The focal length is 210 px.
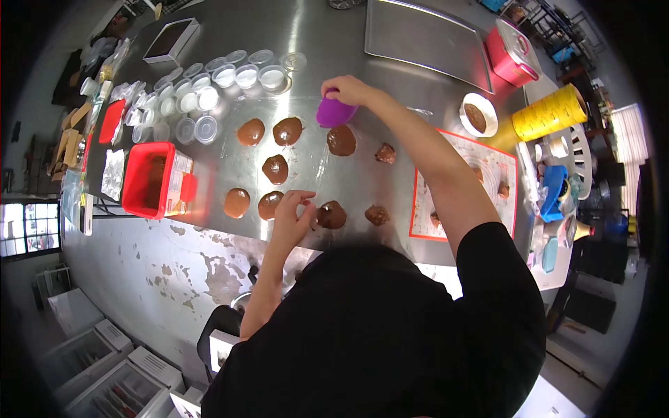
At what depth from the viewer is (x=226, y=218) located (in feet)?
1.67

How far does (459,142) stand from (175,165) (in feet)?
2.50

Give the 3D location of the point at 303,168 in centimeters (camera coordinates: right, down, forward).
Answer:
(-5.9, -10.6, 50.7)

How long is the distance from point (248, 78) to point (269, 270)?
0.49m

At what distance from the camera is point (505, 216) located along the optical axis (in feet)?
1.64

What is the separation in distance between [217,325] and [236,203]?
0.58 m

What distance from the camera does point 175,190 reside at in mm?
444

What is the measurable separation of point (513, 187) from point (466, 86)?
371 millimetres

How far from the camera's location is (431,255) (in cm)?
51.4

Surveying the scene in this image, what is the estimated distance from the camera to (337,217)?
1.625 feet

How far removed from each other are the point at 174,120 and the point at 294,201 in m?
0.61

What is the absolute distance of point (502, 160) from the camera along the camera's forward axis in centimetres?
49.9

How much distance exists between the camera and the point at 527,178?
49.3 centimetres

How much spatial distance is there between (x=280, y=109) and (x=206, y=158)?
0.25 m

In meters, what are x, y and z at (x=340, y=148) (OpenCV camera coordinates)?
(0.031, -0.156, 0.505)

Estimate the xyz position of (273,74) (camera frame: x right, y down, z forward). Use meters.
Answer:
(-0.144, -0.365, 0.468)

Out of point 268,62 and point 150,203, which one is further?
point 268,62

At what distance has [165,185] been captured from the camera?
1.282 ft

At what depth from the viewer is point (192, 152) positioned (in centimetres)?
53.2
